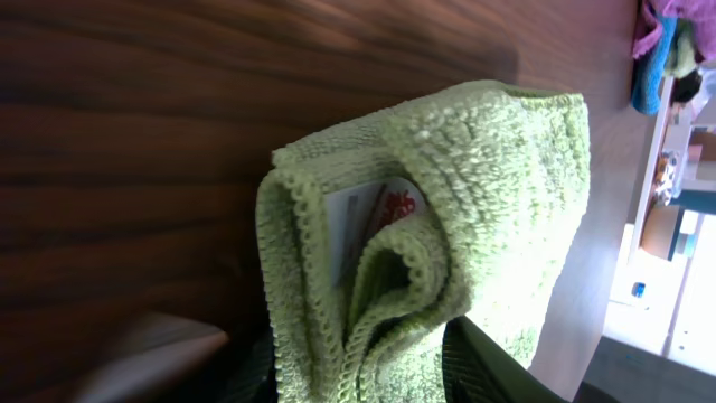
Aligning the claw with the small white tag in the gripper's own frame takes 2 mm to the right and 36 mm up.
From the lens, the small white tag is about 80 mm away.
